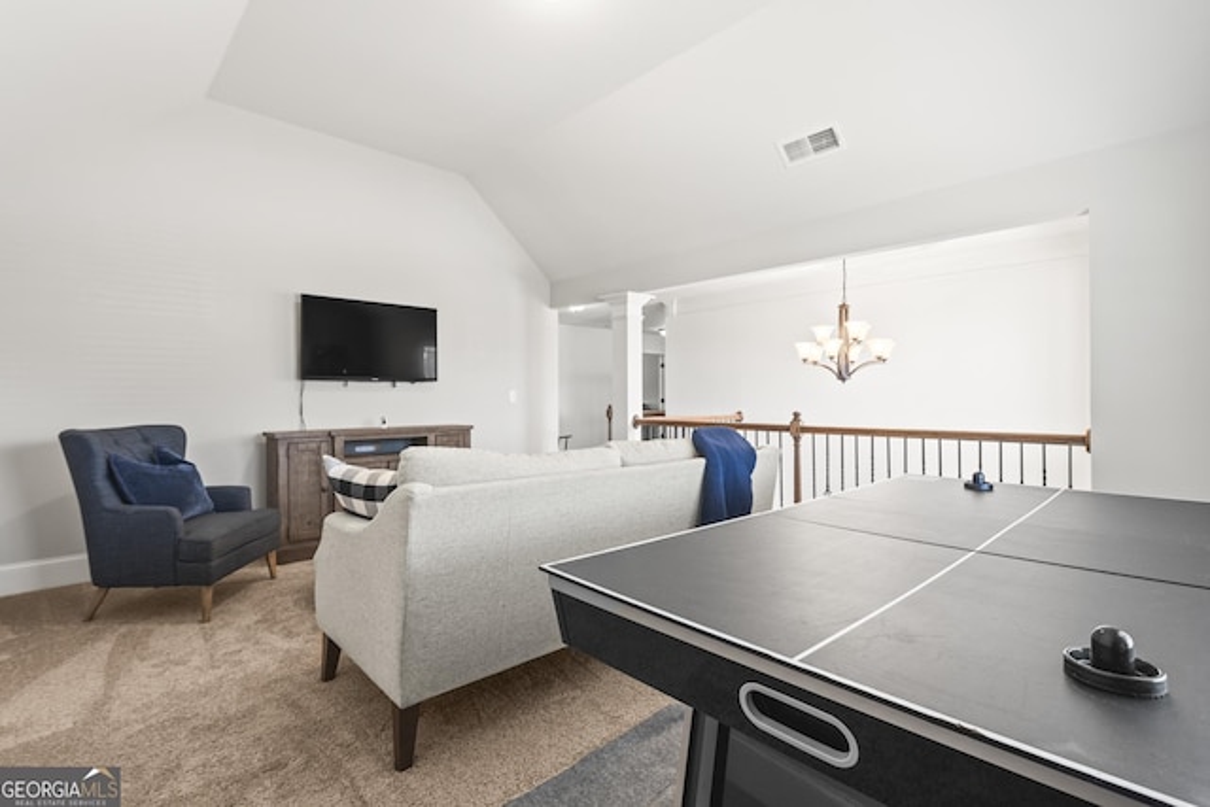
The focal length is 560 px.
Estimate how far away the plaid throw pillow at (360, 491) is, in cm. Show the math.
Opposite edges: (323, 469), (397, 486)
True size ≈ 28.0 cm
Size in pixels = √((397 − 323)² + (486 − 469)²) = 76 px
Distance from the camera = focal length × true size / size in pixels = 560 × 28.0 / 76 = 206.3 cm
